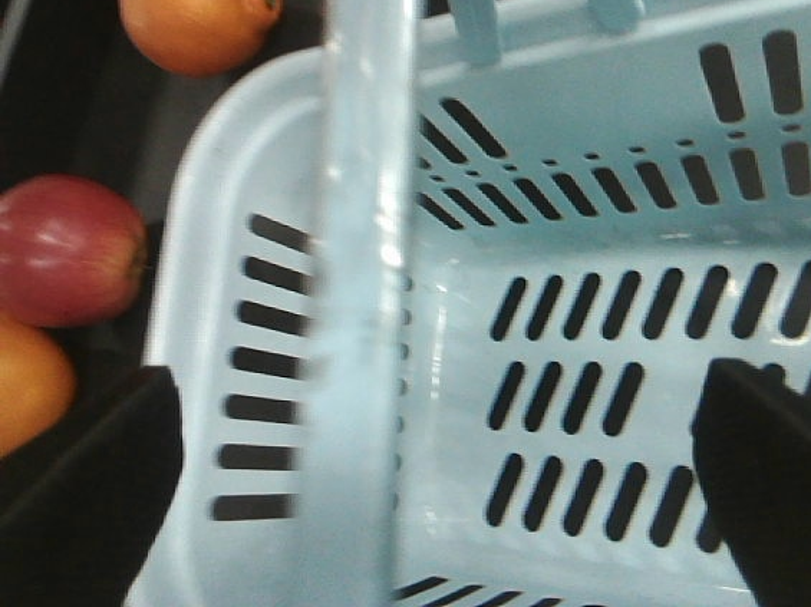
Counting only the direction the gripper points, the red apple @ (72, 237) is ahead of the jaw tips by 11 inches.
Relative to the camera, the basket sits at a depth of 14 inches.
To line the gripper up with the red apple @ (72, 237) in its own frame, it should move 8 inches to the left and 3 inches down.
